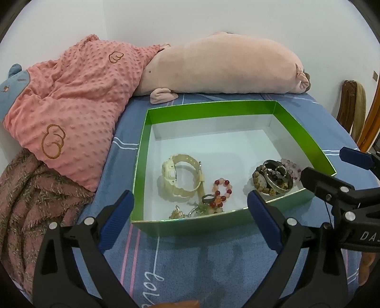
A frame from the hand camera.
Q: which is deeper the long pink plush pillow near <226, 69> or the pink dotted blanket near <71, 113>
Tell me briefly.
A: Looks like the long pink plush pillow.
Q: Estimate the distance from the camera to the spot at <112, 146>. Tell me briefly.
A: Somewhere near 28.0 centimeters.
Q: What distance separates the cream watch near <181, 176> from the camera? Tell me briefly.
A: I'd estimate 23.5 centimeters.
